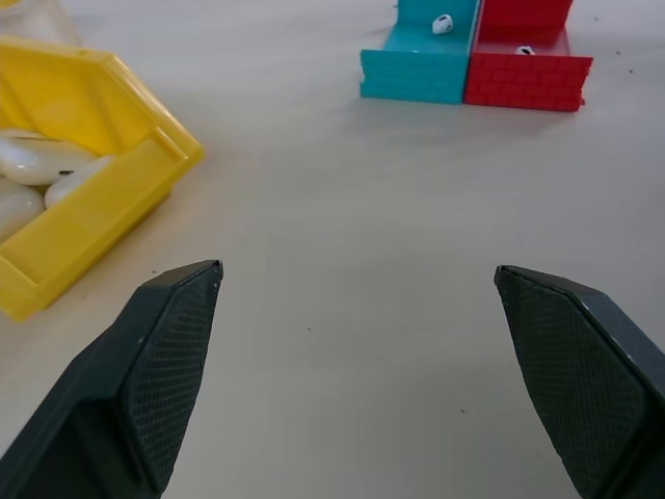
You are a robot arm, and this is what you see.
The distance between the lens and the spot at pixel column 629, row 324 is 7 cm.
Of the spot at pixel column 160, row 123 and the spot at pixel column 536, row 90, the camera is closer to the spot at pixel column 160, row 123.
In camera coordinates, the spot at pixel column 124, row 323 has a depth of 7 cm.
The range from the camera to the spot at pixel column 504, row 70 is 27 cm.
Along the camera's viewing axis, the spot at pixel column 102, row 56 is 22 cm out.
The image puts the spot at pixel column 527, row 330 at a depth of 9 cm.
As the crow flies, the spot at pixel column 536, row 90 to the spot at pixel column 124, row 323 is 29 cm.
